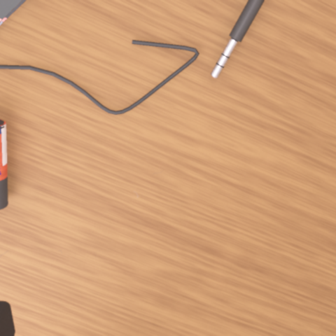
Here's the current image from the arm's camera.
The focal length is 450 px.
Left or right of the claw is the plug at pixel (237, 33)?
Right.
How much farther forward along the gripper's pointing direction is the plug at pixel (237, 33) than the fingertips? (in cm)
22.9 cm.
